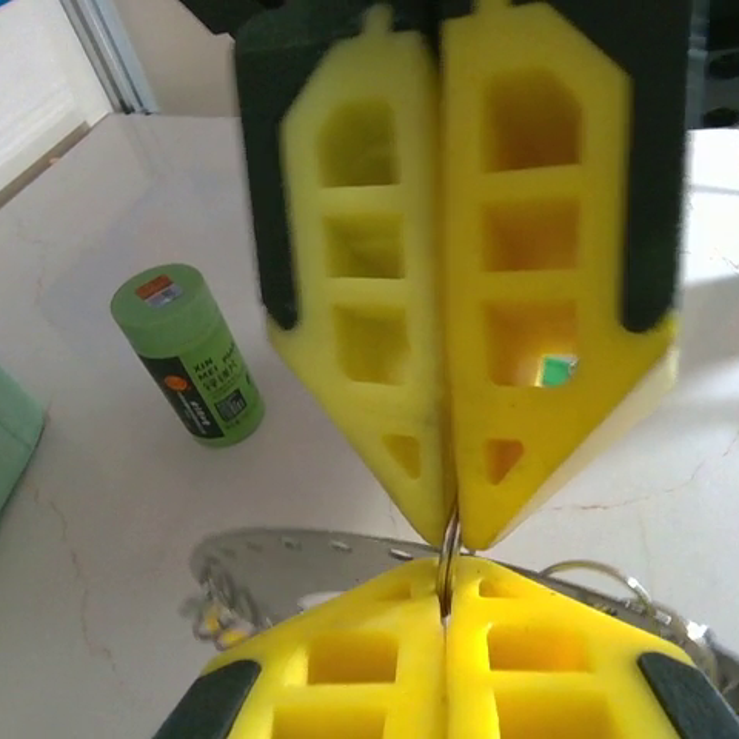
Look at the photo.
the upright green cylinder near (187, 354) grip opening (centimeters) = 4.7
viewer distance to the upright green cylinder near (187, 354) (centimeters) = 31.9
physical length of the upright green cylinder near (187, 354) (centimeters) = 11.3
